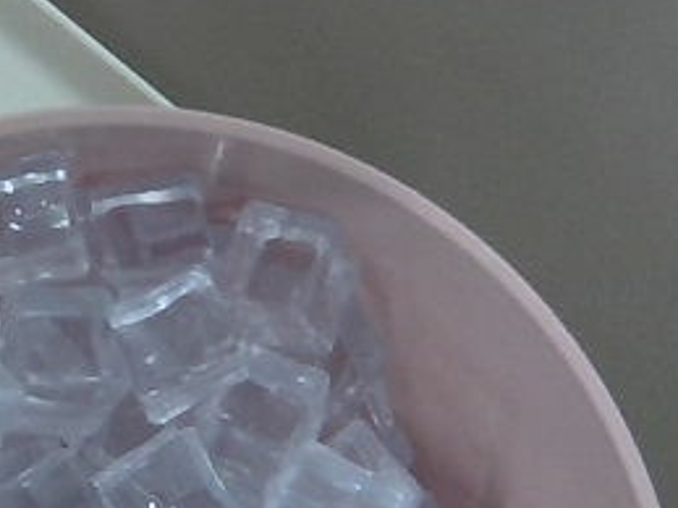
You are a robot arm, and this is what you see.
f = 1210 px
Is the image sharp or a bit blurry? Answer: It is a bit blurry and grainy.
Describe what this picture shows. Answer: A round pink container holds a pile of clear ice-like cubes, with a plain grey-brown surface behind it and part of a pale object at the upper left.
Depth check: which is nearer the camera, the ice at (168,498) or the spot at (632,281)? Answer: ice at (168,498)
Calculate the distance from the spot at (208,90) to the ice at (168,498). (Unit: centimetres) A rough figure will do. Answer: 12
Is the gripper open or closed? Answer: The gripper can't be seen in this photo, so there's no way to tell.
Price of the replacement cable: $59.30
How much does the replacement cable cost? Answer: The replacement cable costs $59.30.
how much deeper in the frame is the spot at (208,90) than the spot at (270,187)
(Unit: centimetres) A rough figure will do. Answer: 8
